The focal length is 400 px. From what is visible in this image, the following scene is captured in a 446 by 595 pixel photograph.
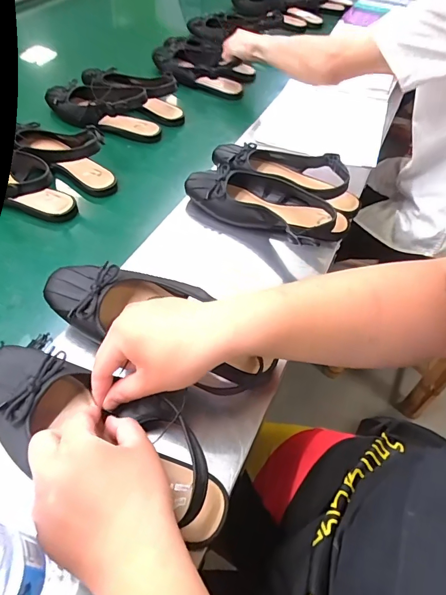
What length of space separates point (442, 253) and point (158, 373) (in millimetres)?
746

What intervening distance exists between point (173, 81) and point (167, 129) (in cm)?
9.2

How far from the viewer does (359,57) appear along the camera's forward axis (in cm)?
66.7

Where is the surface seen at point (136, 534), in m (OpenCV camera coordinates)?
(-0.057, 0.156, 0.260)

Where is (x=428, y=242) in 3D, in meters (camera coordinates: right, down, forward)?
(0.434, -0.116, 0.837)

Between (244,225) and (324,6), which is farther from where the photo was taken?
(324,6)

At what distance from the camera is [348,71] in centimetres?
69.9

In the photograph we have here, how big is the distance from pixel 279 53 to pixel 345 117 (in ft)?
0.986

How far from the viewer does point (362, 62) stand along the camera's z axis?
2.213 feet

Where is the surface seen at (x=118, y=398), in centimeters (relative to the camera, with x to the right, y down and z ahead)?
(-9.7, 9.4, 36.5)

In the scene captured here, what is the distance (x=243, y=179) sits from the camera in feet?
2.002

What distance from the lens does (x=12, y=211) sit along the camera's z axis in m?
0.603

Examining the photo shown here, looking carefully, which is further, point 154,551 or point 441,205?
point 441,205

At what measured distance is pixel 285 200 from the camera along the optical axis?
0.621 meters

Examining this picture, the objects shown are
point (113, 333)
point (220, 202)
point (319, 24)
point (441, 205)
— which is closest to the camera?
point (113, 333)

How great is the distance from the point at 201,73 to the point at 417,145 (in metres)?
0.497

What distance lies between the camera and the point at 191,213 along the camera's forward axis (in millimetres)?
606

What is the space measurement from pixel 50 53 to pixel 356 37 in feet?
6.453

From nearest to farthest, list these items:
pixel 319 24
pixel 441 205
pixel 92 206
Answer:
pixel 92 206
pixel 441 205
pixel 319 24

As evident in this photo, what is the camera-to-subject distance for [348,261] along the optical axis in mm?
993

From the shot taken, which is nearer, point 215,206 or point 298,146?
point 215,206

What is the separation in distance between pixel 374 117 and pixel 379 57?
0.324 m

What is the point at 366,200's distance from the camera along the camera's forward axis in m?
1.051
